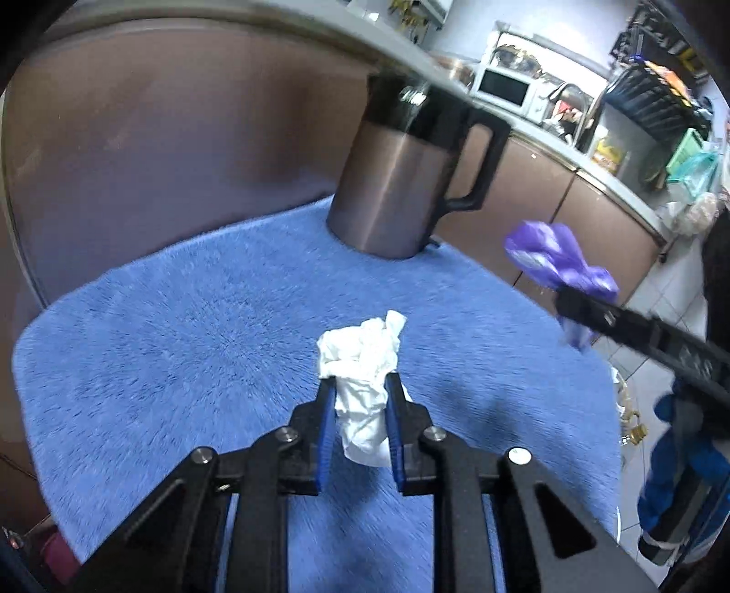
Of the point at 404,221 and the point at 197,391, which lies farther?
the point at 404,221

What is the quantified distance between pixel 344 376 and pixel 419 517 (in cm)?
12.5

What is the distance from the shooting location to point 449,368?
257 mm

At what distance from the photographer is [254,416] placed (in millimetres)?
175

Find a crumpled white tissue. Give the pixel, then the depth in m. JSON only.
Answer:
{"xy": [361, 365], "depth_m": 0.120}

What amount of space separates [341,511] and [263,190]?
0.398 m

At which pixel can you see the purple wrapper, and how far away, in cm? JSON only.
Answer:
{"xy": [557, 260], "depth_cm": 15.2}

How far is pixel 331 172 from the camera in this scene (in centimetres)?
46.5

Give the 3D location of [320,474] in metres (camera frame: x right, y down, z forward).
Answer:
(-0.011, 0.048, 0.069)

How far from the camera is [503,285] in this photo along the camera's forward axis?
1.393 feet

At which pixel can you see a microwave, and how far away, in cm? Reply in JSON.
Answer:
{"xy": [502, 89], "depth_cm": 100.1}

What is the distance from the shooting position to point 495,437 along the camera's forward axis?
0.207m

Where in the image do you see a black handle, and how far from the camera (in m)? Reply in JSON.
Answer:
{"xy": [490, 163], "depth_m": 0.320}

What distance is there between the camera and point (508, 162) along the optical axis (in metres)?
0.812

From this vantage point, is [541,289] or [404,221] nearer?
[404,221]

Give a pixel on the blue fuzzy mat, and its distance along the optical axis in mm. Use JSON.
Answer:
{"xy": [183, 356], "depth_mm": 189}

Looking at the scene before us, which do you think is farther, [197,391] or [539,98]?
[539,98]

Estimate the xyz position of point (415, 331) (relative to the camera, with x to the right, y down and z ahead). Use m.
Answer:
(0.056, 0.025, 0.284)

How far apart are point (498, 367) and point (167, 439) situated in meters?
0.312

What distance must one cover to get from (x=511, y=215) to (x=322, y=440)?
107.1 centimetres

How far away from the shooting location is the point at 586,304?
0.123m

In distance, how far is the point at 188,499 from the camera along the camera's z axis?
48 mm
